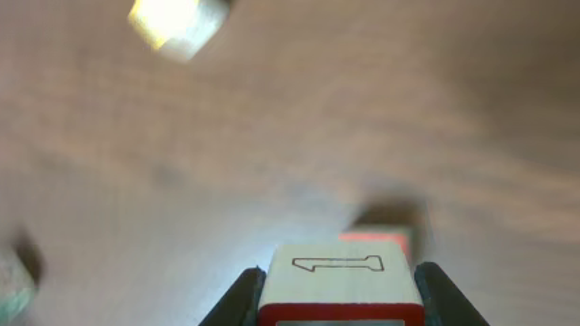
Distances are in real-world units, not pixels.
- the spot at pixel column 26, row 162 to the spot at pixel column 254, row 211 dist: 16.1 centimetres.
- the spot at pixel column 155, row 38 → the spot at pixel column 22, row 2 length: 10.9 centimetres.
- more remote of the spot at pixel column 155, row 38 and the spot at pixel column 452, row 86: The spot at pixel column 155, row 38.
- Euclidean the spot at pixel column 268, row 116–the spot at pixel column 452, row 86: 9.8 centimetres.
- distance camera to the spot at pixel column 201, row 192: 25.6 centimetres.
